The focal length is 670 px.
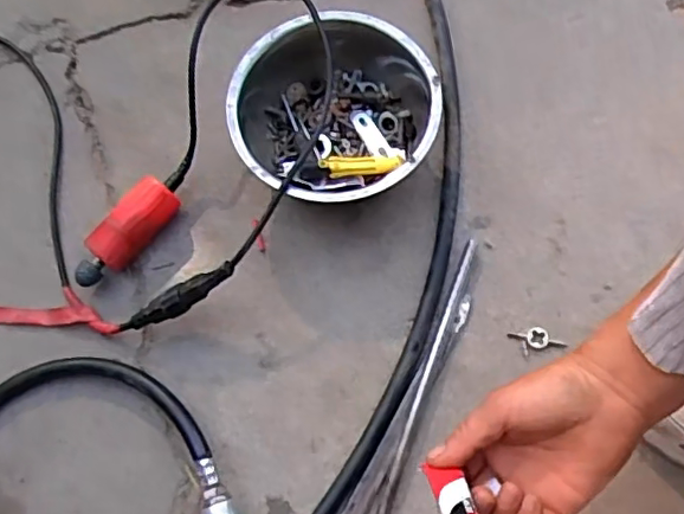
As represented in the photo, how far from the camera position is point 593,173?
63.1cm

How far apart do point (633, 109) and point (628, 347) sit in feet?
1.144

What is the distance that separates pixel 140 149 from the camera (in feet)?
2.182

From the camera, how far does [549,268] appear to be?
0.609 metres

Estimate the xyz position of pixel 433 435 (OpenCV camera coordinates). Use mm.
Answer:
(78, 151, 563)

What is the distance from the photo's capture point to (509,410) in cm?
40.1

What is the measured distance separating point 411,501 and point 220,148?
0.371m

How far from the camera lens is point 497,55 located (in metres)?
0.675

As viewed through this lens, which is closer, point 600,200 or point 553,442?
point 553,442

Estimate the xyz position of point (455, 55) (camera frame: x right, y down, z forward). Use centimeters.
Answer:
(11.3, -20.2, 66.8)

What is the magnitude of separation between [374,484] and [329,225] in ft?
0.769

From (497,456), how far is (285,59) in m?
0.408

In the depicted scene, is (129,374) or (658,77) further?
(658,77)

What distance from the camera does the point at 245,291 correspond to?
0.616 meters

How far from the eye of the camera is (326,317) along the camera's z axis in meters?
0.606

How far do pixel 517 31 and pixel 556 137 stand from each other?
126 millimetres

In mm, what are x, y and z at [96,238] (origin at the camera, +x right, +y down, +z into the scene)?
(-220, -16, 598)

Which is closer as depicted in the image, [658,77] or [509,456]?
[509,456]

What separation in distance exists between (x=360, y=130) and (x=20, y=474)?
431 mm

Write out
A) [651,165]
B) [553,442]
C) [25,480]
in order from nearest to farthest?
[553,442], [25,480], [651,165]

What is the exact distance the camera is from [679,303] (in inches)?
13.05

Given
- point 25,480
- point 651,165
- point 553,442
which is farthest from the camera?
point 651,165

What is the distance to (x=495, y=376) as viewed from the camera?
1.891ft
